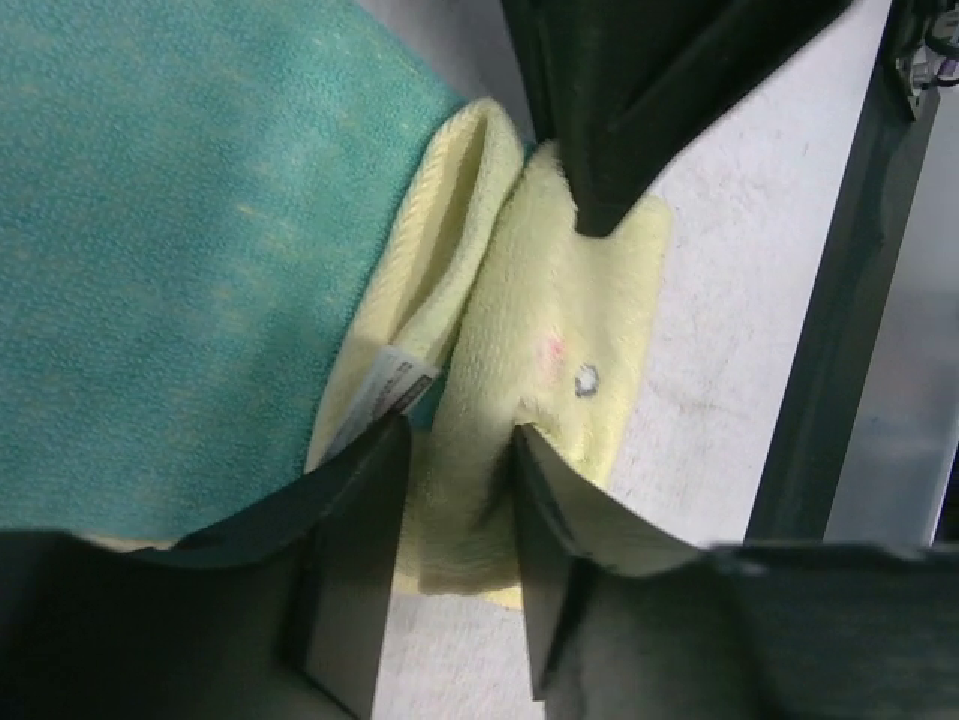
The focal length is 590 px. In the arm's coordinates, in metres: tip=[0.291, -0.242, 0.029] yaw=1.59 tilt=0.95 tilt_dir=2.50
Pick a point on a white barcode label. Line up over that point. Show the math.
White barcode label: at (397, 378)
Going straight down, the gripper lands at: (456, 434)
Offset right in the picture ≈ -0.016 m
Offset up in the picture ≈ 0.016 m
Picture right, in the arm's axes = (cos(yaw), sin(yaw)) = (cos(1.59), sin(1.59)) = (-0.019, 1.000)
Picture up, in the arm's axes = (-sin(yaw), cos(yaw)) = (-1.000, -0.019)
Move = offset right * picture right + offset up * picture up = -0.016 * (-0.019, 1.000) + 0.016 * (-1.000, -0.019) = (-0.016, -0.016) m
Target = tip + move = (0.291, -0.242) + (-0.016, -0.016) = (0.275, -0.258) m
Distance to move = sqrt((-0.016)^2 + (-0.016)^2) = 0.023 m
Already lined up (within 0.02 m)? 0.023 >= 0.02, so no
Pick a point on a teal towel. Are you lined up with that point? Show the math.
Teal towel: at (212, 156)
Going straight down, the gripper lands at: (456, 434)
Offset right in the picture ≈ -0.052 m
Offset up in the picture ≈ 0.063 m
Picture right, in the arm's axes = (cos(yaw), sin(yaw)) = (cos(1.59), sin(1.59)) = (-0.019, 1.000)
Picture up, in the arm's axes = (-sin(yaw), cos(yaw)) = (-1.000, -0.019)
Move = offset right * picture right + offset up * picture up = -0.052 * (-0.019, 1.000) + 0.063 * (-1.000, -0.019) = (-0.062, -0.053) m
Target = tip + move = (0.291, -0.242) + (-0.062, -0.053) = (0.229, -0.295) m
Distance to move = sqrt((-0.062)^2 + (-0.053)^2) = 0.082 m
Lined up (within 0.02 m)? 0.082 >= 0.02, so no
